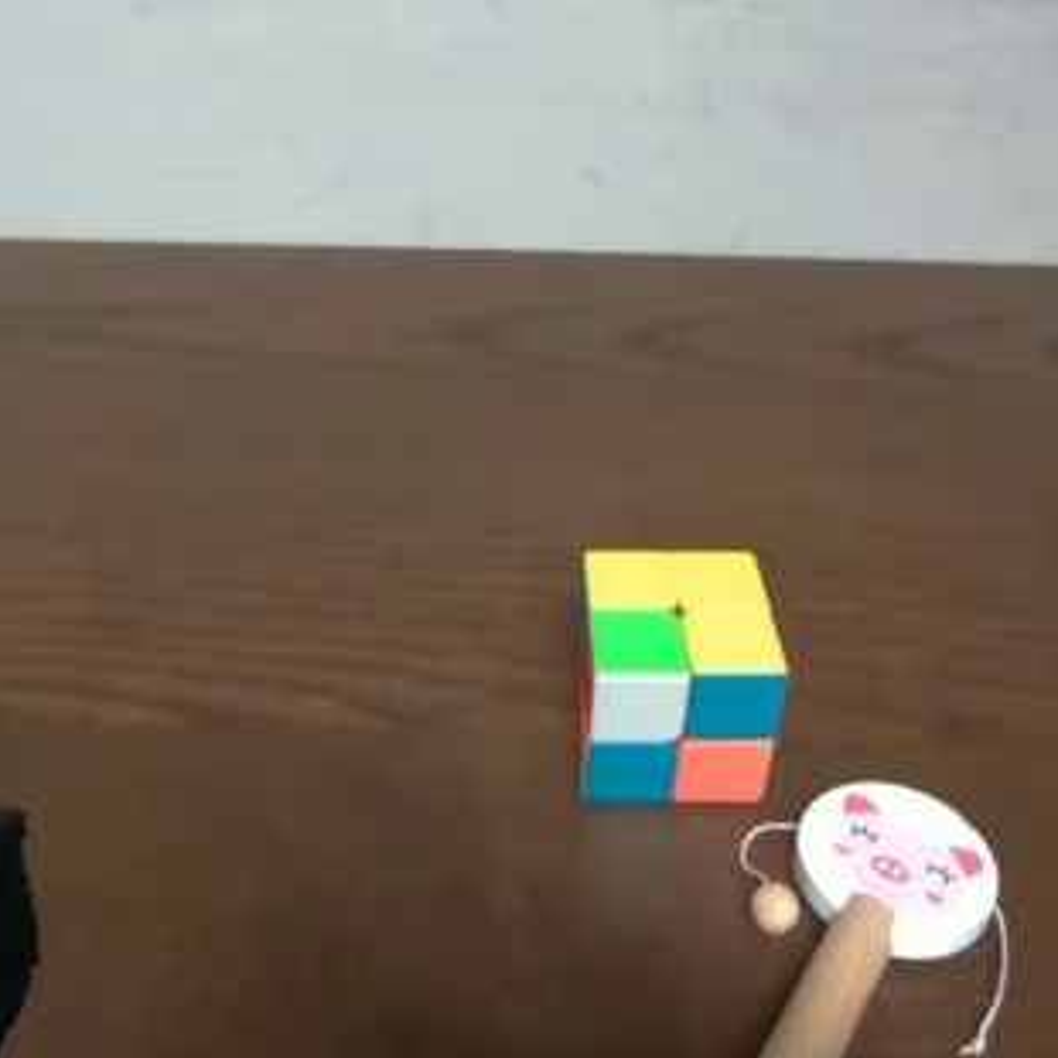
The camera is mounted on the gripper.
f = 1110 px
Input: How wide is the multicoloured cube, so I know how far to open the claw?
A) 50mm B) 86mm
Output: A
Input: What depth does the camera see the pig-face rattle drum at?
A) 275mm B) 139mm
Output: A
